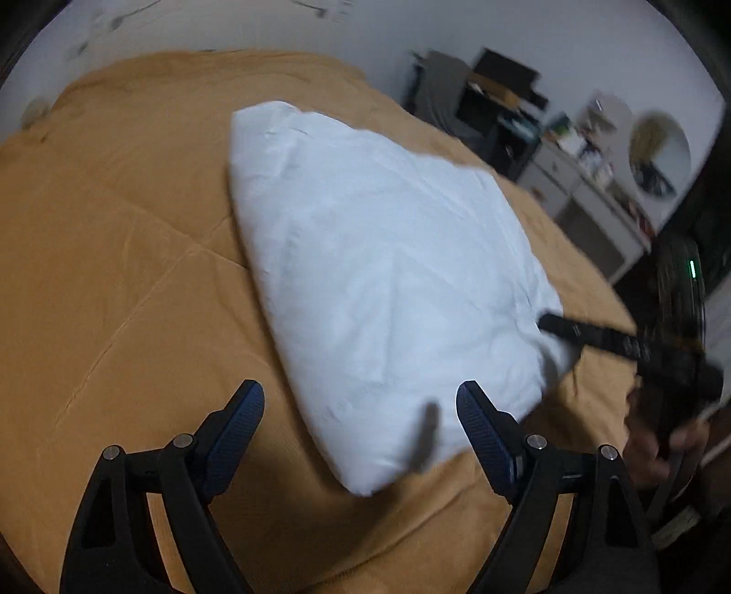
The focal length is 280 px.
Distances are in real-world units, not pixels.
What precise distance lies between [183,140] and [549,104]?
2.023m

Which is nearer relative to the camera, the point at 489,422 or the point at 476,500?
the point at 489,422

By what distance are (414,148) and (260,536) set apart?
0.748 m

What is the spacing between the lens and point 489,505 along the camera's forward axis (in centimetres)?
16.3

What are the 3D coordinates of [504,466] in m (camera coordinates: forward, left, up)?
(0.065, -0.042, -0.047)

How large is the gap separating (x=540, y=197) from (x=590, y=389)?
144.0cm

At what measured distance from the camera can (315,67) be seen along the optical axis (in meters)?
0.974

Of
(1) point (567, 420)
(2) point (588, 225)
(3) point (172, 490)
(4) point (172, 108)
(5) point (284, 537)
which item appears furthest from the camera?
(2) point (588, 225)

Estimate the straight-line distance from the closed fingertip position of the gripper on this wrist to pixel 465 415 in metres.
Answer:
0.052

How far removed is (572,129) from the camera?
3.390 feet

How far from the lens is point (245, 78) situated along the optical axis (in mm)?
735

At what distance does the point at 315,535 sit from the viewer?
139 mm

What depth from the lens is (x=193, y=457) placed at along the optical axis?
0.062m

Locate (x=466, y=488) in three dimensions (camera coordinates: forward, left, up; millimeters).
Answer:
(176, -82, -144)

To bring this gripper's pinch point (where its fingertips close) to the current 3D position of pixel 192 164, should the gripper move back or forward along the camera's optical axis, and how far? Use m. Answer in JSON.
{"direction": "forward", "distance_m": 0.216}

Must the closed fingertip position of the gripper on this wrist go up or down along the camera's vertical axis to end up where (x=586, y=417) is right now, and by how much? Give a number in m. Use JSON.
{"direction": "down", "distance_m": 0.099}

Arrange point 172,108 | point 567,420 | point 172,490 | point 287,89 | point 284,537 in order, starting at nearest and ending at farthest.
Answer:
point 172,490, point 284,537, point 567,420, point 172,108, point 287,89

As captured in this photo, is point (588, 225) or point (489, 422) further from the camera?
point (588, 225)

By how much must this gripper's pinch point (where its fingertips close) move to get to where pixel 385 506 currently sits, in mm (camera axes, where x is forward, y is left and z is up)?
(34, -17, -110)

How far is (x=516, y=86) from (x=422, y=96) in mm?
647

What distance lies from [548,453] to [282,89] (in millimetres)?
1064

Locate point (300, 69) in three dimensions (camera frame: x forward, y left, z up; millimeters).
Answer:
(930, 280, 1081)

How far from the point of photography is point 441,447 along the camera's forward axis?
139 mm

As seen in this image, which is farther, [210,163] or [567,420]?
[210,163]

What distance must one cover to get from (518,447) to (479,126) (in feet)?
6.219

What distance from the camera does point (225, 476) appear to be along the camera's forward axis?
0.223 ft

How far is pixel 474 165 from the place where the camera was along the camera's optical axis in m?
0.654
